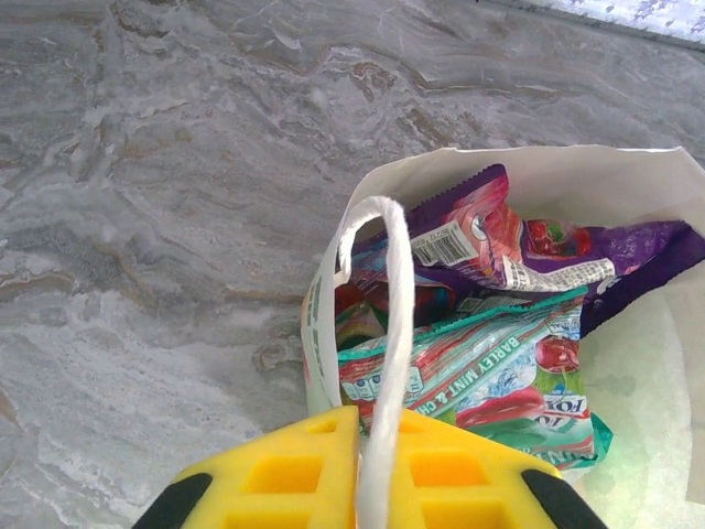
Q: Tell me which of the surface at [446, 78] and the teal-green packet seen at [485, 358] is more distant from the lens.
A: surface at [446, 78]
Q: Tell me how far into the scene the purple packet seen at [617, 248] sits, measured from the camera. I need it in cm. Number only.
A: 20.7
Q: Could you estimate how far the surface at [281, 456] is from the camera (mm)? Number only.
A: 70
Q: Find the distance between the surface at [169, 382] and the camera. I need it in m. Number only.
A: 0.341
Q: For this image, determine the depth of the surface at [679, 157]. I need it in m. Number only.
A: 0.184
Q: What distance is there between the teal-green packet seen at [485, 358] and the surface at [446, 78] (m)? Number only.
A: 0.399
